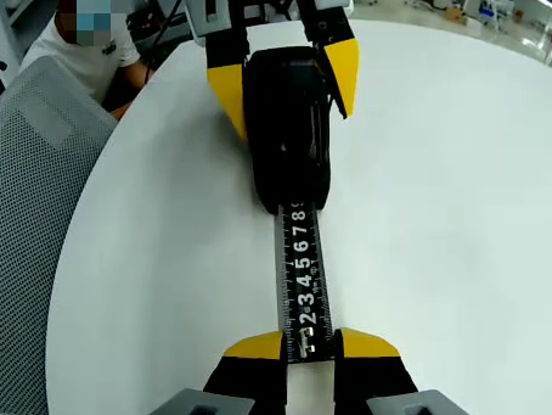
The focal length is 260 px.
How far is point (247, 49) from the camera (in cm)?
13.7
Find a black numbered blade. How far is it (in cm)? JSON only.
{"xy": [308, 331], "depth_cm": 11.4}
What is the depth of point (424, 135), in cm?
20.7
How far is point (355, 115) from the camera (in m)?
0.222
